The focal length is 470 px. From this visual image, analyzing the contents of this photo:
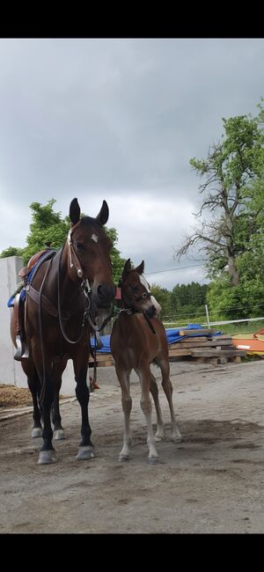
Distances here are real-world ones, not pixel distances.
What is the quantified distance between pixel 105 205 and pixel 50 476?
8.80 feet

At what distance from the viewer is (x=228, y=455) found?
4.55 m

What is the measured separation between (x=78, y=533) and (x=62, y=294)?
2.68 metres

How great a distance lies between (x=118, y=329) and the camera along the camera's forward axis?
5.18 metres

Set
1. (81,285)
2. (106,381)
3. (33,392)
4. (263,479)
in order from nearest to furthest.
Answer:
(263,479) → (81,285) → (33,392) → (106,381)

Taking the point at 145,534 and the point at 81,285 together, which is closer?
the point at 145,534

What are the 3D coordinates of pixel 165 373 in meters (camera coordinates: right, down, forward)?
(0.43, 1.11, 5.96)

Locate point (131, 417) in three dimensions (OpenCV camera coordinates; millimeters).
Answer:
(-7, 2090, 7449)

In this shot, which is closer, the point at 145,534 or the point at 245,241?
the point at 145,534

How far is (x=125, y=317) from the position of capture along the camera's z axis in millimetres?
5160

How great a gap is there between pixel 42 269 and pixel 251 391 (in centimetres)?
547

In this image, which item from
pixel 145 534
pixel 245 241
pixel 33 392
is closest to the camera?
pixel 145 534

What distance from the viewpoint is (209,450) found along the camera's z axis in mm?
4887

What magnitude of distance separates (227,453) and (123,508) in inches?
66.9

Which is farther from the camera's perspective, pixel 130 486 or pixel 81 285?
pixel 81 285

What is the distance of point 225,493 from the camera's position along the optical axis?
3.43m

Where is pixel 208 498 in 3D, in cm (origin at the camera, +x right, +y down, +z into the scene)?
(54, 151, 334)

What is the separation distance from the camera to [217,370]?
44.8 ft

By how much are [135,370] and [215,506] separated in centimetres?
214

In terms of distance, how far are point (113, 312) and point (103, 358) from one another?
872cm

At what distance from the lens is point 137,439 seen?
5773mm

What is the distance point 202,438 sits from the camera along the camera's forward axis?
5492 mm

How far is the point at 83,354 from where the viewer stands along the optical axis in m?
5.28
